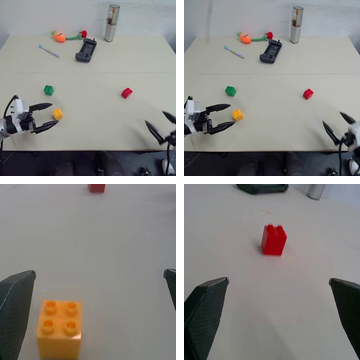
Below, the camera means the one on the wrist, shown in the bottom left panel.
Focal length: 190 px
Grasp planning: width of the yellow-orange cube near (58, 329) (m)?
0.03 m
Longest side of the yellow-orange cube near (58, 329) — how long (m)?
0.04 m
